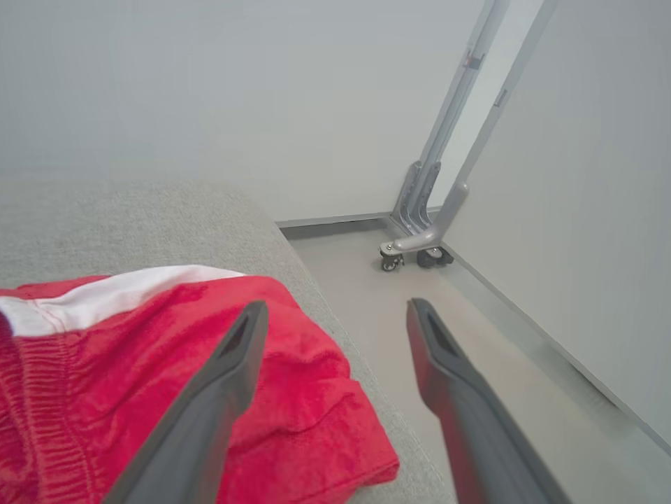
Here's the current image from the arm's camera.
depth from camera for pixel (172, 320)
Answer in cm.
~14.9 cm
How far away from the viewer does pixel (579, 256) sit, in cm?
~65.9 cm
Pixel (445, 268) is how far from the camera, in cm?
~101.5 cm
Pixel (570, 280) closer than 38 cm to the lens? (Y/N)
N
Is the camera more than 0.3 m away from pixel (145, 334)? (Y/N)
N
